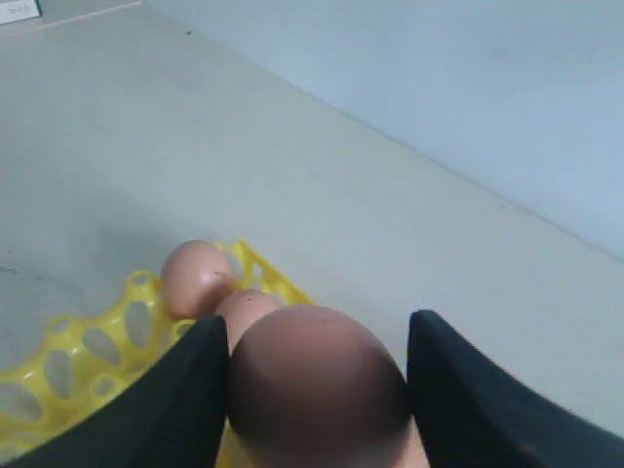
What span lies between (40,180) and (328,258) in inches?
10.03

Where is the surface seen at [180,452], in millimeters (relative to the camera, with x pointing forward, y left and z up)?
(80, 22, -39)

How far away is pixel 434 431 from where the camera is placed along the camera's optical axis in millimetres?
99

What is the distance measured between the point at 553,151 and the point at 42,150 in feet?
1.453

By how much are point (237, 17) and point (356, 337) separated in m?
0.547

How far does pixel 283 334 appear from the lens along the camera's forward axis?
0.103 meters

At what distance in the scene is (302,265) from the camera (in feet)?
1.212

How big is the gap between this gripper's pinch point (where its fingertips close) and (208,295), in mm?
163

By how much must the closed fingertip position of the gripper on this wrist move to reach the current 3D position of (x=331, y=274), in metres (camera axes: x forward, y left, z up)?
(0.245, -0.015, -0.011)

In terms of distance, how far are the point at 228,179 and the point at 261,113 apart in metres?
0.115

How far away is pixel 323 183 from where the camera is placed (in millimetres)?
442

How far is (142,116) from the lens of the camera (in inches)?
19.46

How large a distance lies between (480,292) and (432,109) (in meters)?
0.180

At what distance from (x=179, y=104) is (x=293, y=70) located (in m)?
0.135

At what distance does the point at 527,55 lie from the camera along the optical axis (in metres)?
0.368

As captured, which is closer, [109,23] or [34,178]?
[34,178]

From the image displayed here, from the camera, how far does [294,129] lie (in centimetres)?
50.1

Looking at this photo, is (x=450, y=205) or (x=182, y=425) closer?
(x=182, y=425)

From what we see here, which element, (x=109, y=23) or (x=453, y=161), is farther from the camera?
(x=109, y=23)

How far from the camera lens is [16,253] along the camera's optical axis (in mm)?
356

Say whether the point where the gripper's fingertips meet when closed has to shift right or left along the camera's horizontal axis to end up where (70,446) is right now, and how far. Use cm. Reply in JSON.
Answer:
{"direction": "left", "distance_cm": 3.5}

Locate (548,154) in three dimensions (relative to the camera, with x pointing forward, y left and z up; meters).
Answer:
(0.394, -0.193, 0.049)

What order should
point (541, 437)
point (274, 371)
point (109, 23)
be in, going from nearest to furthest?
1. point (541, 437)
2. point (274, 371)
3. point (109, 23)

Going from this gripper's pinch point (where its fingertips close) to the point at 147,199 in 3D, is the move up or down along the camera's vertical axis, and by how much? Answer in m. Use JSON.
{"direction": "up", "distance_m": 0.047}

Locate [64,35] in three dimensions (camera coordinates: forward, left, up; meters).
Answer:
(0.601, 0.304, 0.223)

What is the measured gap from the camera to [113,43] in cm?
59.8

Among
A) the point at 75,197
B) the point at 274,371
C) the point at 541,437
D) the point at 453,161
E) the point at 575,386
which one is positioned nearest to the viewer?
the point at 541,437
